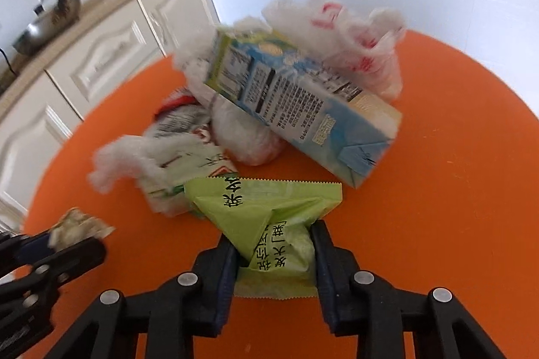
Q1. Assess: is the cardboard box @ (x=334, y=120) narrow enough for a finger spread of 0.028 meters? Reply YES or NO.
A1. NO.

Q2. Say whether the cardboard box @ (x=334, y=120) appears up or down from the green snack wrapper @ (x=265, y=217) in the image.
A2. up

